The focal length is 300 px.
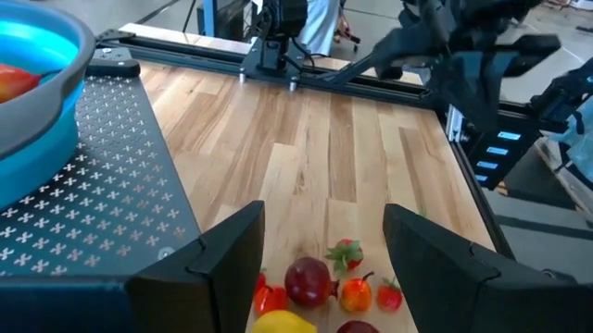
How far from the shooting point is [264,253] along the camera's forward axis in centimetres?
34.9

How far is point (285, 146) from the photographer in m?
0.504

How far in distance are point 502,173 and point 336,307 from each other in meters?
0.667

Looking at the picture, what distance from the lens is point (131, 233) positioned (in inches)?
7.46

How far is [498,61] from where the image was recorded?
11.79 inches

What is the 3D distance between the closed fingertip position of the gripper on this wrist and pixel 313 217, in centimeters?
29.2

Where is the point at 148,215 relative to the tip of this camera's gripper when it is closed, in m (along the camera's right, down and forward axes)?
(-0.111, 0.012, 0.092)

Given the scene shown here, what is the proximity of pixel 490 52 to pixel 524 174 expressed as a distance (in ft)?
7.709

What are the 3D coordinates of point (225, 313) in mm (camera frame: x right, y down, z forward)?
(-16, 32, 66)

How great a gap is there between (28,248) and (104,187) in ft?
0.181

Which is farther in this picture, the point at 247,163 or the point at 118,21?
the point at 118,21

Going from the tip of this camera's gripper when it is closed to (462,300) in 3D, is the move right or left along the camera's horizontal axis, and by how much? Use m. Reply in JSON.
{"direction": "right", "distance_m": 0.025}

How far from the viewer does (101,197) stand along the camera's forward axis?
20.7 centimetres

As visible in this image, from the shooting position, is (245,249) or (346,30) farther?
(346,30)

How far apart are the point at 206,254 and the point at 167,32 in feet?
2.804

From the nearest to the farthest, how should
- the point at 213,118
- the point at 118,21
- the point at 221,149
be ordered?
the point at 221,149 → the point at 213,118 → the point at 118,21

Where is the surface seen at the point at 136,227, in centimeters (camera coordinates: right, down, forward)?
(-10.5, 3.8, 19.3)

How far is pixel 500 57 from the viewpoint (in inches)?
11.86

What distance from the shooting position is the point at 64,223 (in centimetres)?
18.9

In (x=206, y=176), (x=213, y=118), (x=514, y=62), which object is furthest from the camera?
(x=213, y=118)

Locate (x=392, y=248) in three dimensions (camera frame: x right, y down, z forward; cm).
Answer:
(3.1, 2.6, 9.7)

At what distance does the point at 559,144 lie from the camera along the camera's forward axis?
2.395 meters

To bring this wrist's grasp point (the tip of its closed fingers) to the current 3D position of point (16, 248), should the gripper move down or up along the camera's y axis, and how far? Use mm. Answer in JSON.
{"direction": "down", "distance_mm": 27}

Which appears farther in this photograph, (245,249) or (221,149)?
(221,149)

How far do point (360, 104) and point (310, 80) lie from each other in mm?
123

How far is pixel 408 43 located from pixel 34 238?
0.337m

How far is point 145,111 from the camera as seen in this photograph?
0.943ft
